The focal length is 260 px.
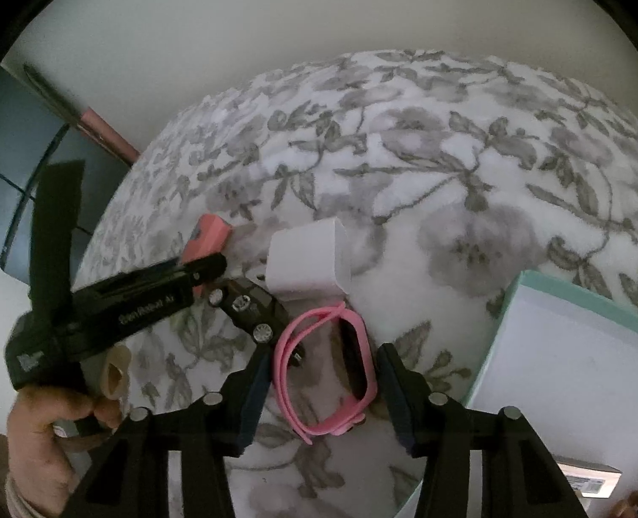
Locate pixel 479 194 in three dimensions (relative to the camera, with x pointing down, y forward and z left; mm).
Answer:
(-39, 124, -90)

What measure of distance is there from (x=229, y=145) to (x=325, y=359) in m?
0.285

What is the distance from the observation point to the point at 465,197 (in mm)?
129

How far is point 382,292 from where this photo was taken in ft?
0.460

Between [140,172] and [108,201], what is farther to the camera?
[108,201]

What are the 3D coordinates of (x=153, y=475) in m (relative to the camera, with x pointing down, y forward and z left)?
(0.057, 0.041, 0.046)

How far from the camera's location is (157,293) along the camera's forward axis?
11.3 cm

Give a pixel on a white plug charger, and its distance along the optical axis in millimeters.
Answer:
(309, 263), 134 millimeters

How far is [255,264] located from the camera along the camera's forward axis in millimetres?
188

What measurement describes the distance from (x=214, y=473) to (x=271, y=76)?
1.658 feet

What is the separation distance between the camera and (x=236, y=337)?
0.551ft

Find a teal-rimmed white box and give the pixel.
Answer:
(571, 363)

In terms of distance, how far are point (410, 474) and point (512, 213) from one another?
0.149 metres

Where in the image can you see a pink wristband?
[325, 363]

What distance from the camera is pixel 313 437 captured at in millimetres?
119

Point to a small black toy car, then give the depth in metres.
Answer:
[249, 309], 0.136 metres

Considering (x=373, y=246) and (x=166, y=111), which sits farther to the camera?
(x=166, y=111)

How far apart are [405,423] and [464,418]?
19 millimetres

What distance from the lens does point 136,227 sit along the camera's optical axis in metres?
0.341

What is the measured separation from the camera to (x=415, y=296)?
131mm
